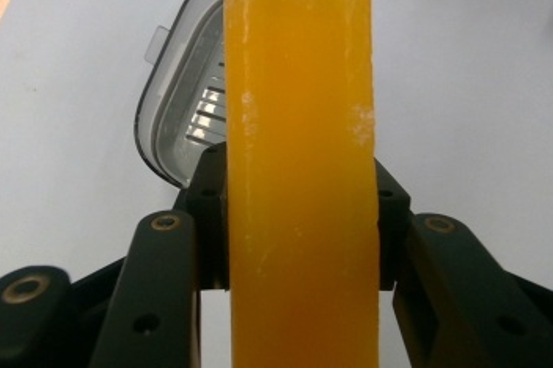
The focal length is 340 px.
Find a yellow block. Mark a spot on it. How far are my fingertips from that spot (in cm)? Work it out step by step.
Where the fingertips would meet: pixel (276, 164), depth ≈ 10.8 cm
Yellow block: pixel (303, 203), depth ≈ 7.5 cm
Forward = object depth - fingertip depth = 7.5 - 10.8 = -3.3 cm
Right of the fingertips ≈ 0.5 cm
Down from the fingertips ≈ 1.0 cm
Total distance = √(forward² + right² + down²) = √((-3.3)² + 0.5² + 1.0²) = 3.5 cm
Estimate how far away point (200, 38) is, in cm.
19.1
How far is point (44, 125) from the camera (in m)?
0.245
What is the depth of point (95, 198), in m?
0.234
